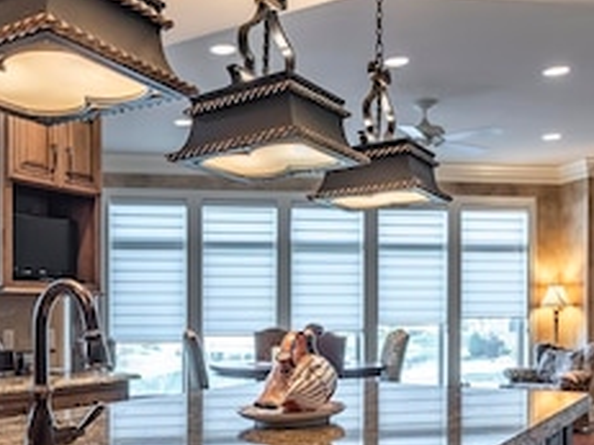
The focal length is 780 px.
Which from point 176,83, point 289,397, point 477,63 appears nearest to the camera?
point 176,83

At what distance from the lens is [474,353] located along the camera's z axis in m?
9.03

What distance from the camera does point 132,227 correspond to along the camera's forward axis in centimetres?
788

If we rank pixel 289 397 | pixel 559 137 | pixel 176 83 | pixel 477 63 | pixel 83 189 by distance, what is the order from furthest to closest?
pixel 559 137 → pixel 477 63 → pixel 83 189 → pixel 289 397 → pixel 176 83

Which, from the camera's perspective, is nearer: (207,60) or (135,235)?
(207,60)

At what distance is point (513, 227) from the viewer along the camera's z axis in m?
9.33

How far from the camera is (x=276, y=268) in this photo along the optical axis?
329 inches

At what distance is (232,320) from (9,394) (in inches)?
191

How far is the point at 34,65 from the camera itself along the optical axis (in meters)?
1.78

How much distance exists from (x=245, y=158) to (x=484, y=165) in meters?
6.92

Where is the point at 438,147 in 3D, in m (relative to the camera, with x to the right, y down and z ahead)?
(1.32, -0.67, 7.86)

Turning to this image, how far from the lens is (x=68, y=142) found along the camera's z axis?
4.30 m

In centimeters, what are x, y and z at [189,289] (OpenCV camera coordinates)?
(-114, 71, 798)

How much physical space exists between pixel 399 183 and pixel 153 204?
5151mm

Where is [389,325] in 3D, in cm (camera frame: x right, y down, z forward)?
(99, 117, 873)

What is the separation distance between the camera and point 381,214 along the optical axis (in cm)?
892

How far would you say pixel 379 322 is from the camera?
8679 millimetres

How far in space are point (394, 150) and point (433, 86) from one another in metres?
2.80

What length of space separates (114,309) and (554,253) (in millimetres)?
5070

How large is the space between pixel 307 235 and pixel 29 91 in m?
6.66

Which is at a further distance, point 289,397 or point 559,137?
point 559,137

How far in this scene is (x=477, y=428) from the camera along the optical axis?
213cm

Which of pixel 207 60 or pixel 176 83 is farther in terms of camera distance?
pixel 207 60
